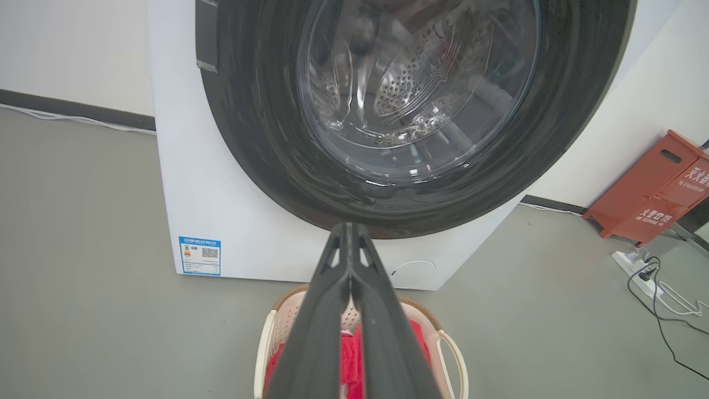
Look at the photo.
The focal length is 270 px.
closer to viewer the basket at (426, 319) vs the red box at (648, 194): basket
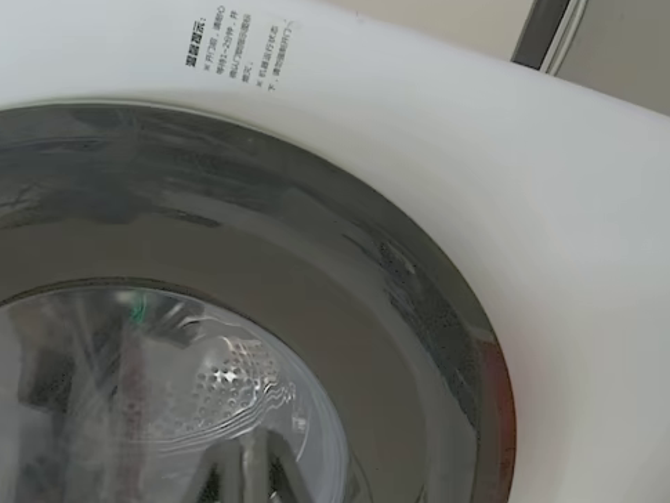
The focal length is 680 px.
closer to viewer pixel (221, 104) vs pixel (586, 459): pixel (221, 104)
